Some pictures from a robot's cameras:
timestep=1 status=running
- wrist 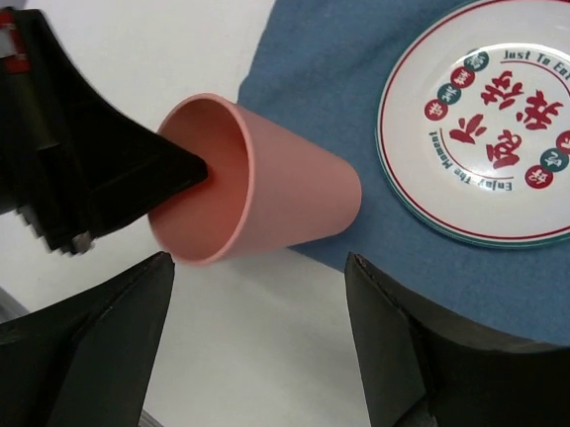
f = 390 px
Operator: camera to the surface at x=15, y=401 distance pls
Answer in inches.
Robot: 2.3
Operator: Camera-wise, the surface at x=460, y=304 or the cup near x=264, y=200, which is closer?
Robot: cup near x=264, y=200
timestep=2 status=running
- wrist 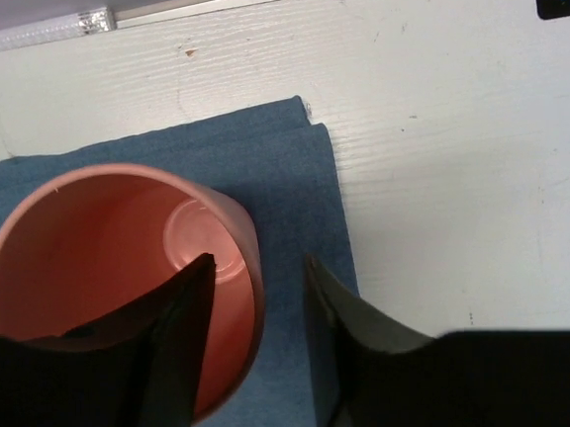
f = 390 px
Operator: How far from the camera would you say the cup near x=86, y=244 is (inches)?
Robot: 6.0
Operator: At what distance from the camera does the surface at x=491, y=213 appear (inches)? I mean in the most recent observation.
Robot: 9.4
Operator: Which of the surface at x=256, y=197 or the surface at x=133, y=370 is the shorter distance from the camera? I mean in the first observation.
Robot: surface at x=133, y=370
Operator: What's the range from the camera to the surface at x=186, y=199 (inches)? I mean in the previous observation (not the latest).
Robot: 9.6
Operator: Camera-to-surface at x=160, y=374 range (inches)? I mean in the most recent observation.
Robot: 3.0
